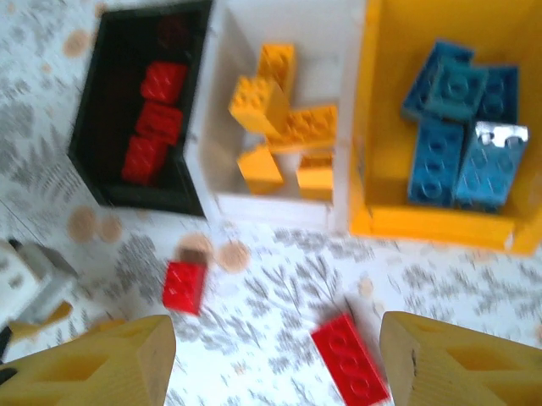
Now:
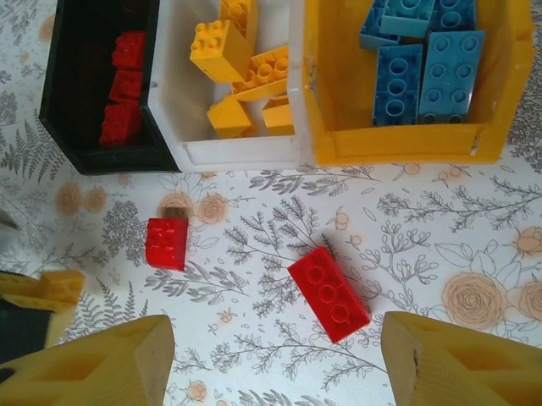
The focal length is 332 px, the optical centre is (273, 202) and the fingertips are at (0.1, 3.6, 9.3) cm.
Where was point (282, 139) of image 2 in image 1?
[317, 205]
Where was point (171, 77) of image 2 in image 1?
[208, 128]
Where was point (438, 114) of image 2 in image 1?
[475, 201]
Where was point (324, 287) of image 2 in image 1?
[346, 357]
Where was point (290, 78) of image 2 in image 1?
[338, 155]
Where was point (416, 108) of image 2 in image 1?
[452, 189]
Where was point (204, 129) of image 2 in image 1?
[232, 175]
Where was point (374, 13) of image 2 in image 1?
[417, 86]
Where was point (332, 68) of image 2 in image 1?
[370, 136]
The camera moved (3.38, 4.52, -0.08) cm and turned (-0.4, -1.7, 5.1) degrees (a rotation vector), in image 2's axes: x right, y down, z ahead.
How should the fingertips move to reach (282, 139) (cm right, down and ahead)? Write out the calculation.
In image 1: (317, 205)
Lens distortion: small
Without the rotation = (317, 205) rotated by (0.4, 1.7, -5.1) degrees = (327, 198)
Shift in y = 198 - 139 = 59 px
Pixels from centre = 198 - 202 = -4 px
Depth = (focal length × move down - pixels from centre × move ahead) / shift = (332 × 4.52 - (-4) × (-0.08)) / 59 = (1500.64 - 0.32) / 59 = 1500.32 / 59 = 25.4 cm
Right of the camera = (x - centre x) × depth / focal length = (282 - 273) × 25.4 / 332 = 0.7 cm
Down from the camera = (y - centre y) × depth / focal length = (139 - 202) × 25.4 / 332 = -4.8 cm
From the fingertips = (right, down, depth) - fingertips = (0.7, -4.8, 25.4) - (0.1, 3.6, 9.3) = (0.6, -8.4, 16.1) cm
Between the fingers? no
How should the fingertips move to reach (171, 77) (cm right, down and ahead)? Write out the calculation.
In image 1: (208, 128)
Lens distortion: small
Without the rotation = (208, 128) rotated by (0.4, 1.7, -5.1) degrees = (212, 132)
Shift in y = 132 - 77 = 55 px
Pixels from centre = 132 - 202 = -70 px
Depth = (focal length × move down - pixels from centre × move ahead) / shift = (332 × 4.52 - (-70) × (-0.08)) / 55 = (1500.64 - 5.6) / 55 = 1495.04 / 55 = 27.2 cm
Right of the camera = (x - centre x) × depth / focal length = (171 - 273) × 27.2 / 332 = -8.4 cm
Down from the camera = (y - centre y) × depth / focal length = (77 - 202) × 27.2 / 332 = -10.2 cm
From the fingertips = (right, down, depth) - fingertips = (-8.4, -10.2, 27.2) - (0.1, 3.6, 9.3) = (-8.5, -13.8, 17.9) cm
Between the fingers? no
